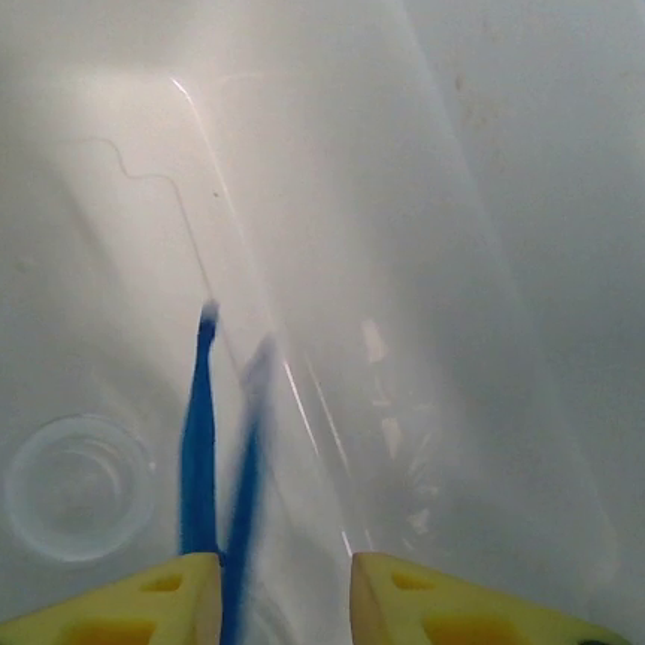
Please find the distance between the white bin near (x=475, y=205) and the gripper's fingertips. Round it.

4 inches

